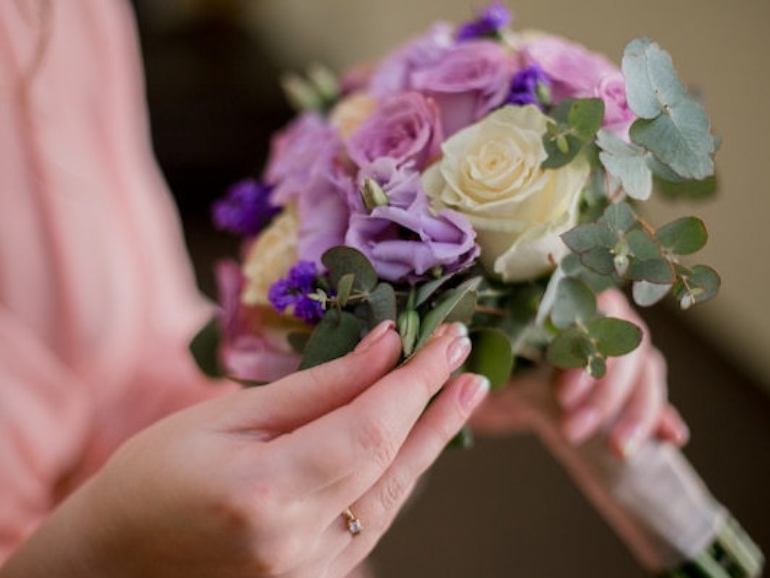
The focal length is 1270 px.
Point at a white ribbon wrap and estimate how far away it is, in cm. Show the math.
Pixel: (640, 494)
Edges: (537, 420), (709, 543)
Apparent span = √((709 - 537)² + (543 - 420)²) = 211 px
Actual span ≈ 10.6 cm
Depth = focal length · actual span / apparent span = 1270 · 10.6 / 211 = 63.8 cm
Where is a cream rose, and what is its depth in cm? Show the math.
Pixel: (508, 191)
Edges: (476, 123), (546, 271)
Apparent span = √((546 - 476)² + (271 - 123)²) = 164 px
Actual span ≈ 6.3 cm
Depth = focal length · actual span / apparent span = 1270 · 6.3 / 164 = 48.8 cm
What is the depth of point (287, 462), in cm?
44.0
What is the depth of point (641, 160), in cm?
48.1
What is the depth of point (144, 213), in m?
0.789
